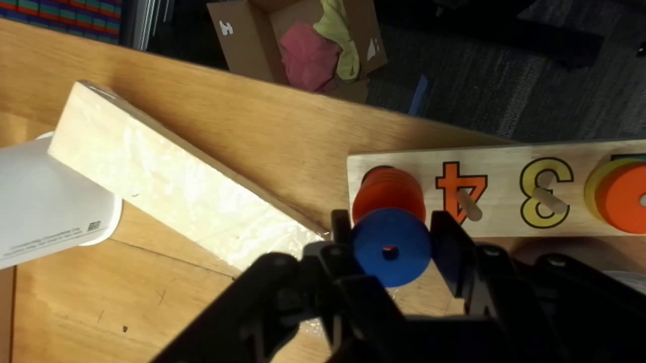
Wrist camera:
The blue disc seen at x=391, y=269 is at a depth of 6.4 in.
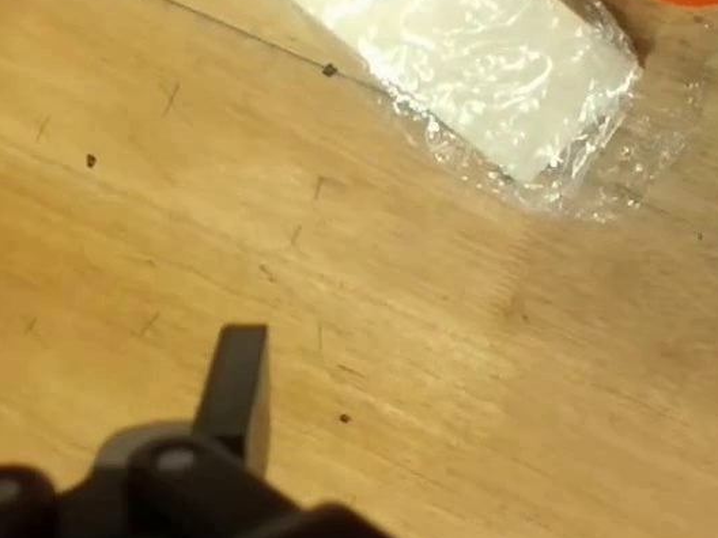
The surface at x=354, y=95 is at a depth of 13.1 in.
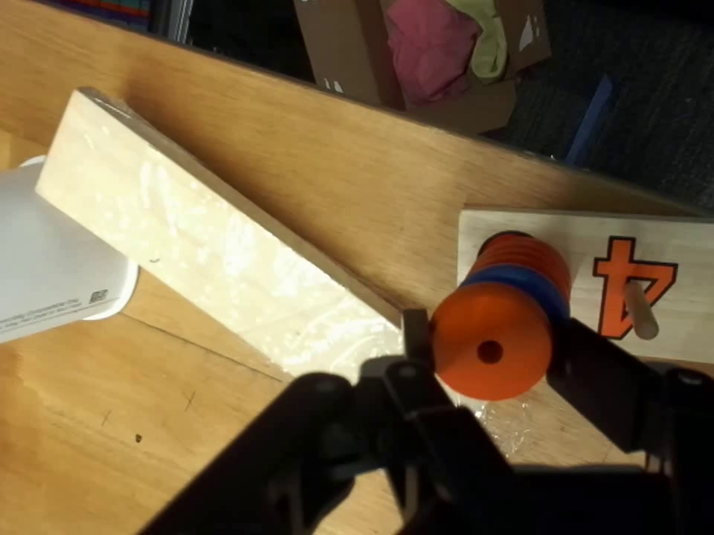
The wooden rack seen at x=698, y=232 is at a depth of 7.3 in.
